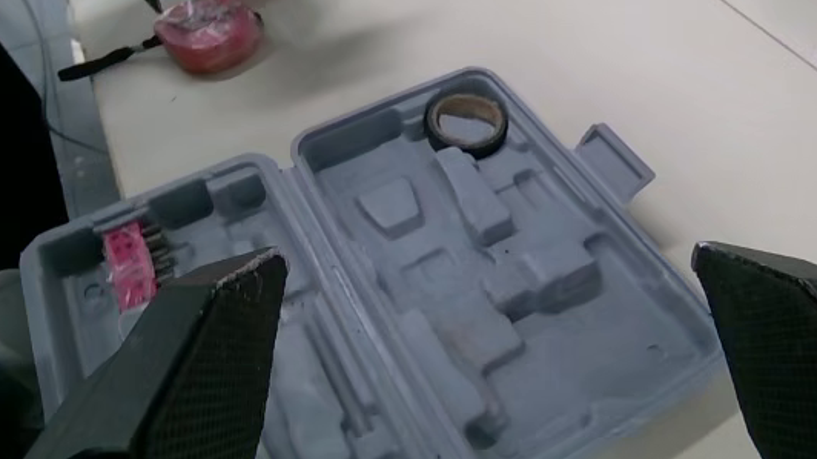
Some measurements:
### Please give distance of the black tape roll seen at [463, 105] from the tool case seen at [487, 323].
130 millimetres

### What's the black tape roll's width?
45 millimetres

